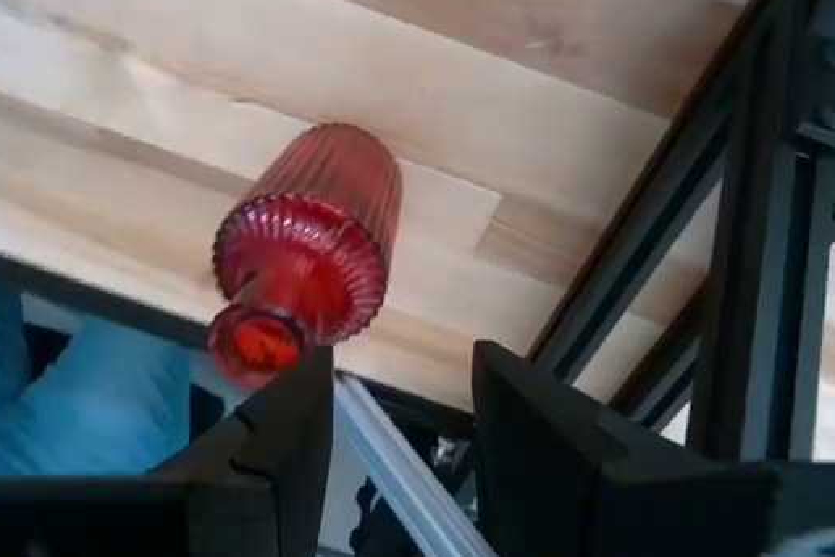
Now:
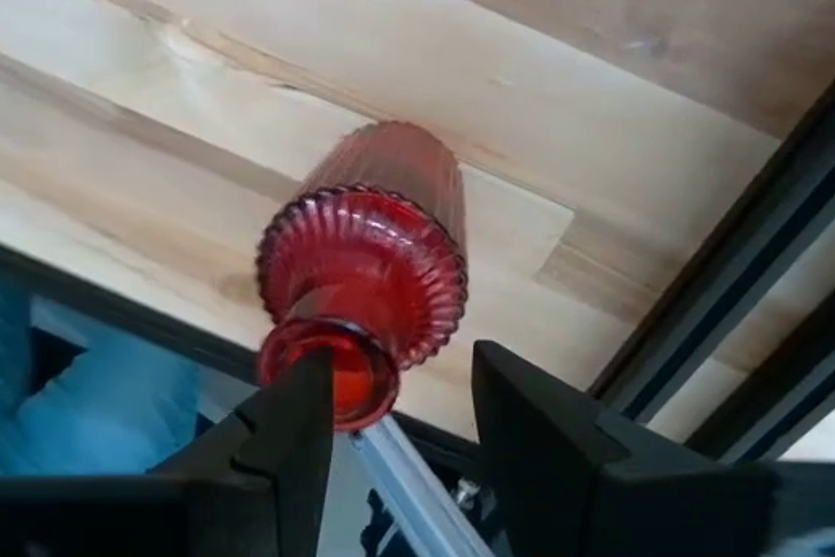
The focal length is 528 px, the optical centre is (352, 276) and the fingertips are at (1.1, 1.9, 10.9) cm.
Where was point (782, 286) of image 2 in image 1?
[680, 249]
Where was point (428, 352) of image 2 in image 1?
[356, 326]
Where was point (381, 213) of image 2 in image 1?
[306, 216]
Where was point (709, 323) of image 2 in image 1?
[623, 284]
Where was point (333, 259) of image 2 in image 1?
[268, 255]
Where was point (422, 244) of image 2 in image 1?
[340, 240]
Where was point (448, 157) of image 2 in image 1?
[383, 153]
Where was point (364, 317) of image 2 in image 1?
[292, 302]
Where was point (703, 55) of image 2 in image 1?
[594, 51]
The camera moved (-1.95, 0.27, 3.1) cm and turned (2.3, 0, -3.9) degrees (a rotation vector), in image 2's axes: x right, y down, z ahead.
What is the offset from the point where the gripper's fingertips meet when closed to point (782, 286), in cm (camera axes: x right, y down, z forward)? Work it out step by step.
Match in image 1: (680, 249)
Lens distortion: small
Corrected for the turn = (680, 249) rotated by (-2.3, 0, 3.9) degrees = (680, 293)
Disparity in x = 680 - 782 = -102 px
Pixels from centre = 680 - 352 = 328 px
Depth = (focal length × move right - pixels from centre × move ahead) / disparity = (528 × (-1.95) - 328 × 3.1) / (-102) = (-1029.6 - 1016.8) / (-102) = -2046.4 / (-102) = 20.1 cm
Right of the camera ≈ 16.6 cm
Down from the camera ≈ 0.4 cm
Offset = (right, down, depth) - fingertips = (16.6, 0.4, 20.1) - (1.1, 1.9, 10.9) = (15.5, -1.5, 9.2) cm
Between the fingers? no
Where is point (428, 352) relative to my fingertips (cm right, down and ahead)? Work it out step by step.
Match in image 1: (356, 326)
Lens distortion: small
Corrected for the turn = (356, 326) rotated by (-2.3, 0, 3.9) degrees = (352, 348)
Disparity in x = 352 - 428 = -76 px
Pixels from centre = 352 - 352 = 0 px
Depth = (focal length × move right - pixels from centre × move ahead) / disparity = (528 × (-1.95) - 0 × 3.1) / (-76) = (-1029.6 - 0) / (-76) = -1029.6 / (-76) = 13.5 cm
Right of the camera = (x - centre x) × depth / focal length = (428 - 352) × 13.5 / 528 = 1.9 cm
Down from the camera = (y - centre y) × depth / focal length = (352 - 276) × 13.5 / 528 = 1.9 cm
Offset = (right, down, depth) - fingertips = (1.9, 1.9, 13.5) - (1.1, 1.9, 10.9) = (0.8, 0.0, 2.6) cm
Between the fingers? no
